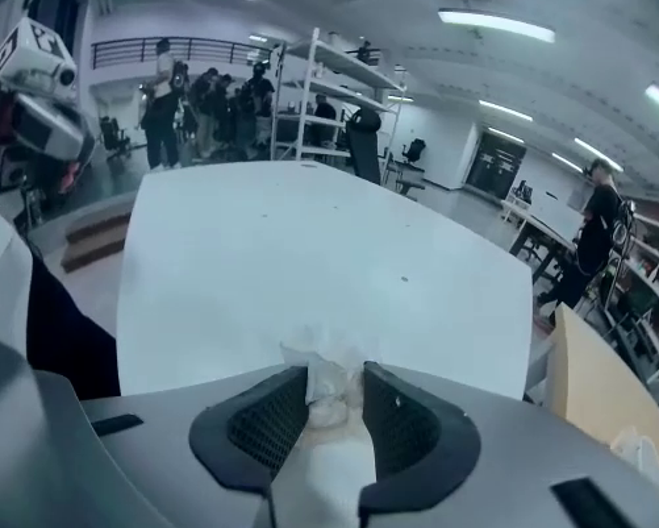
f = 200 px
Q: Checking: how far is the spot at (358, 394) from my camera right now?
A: Around 10.1 cm.
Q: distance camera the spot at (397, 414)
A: Around 6.9 cm.
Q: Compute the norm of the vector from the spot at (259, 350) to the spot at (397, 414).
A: Around 9.5 cm.
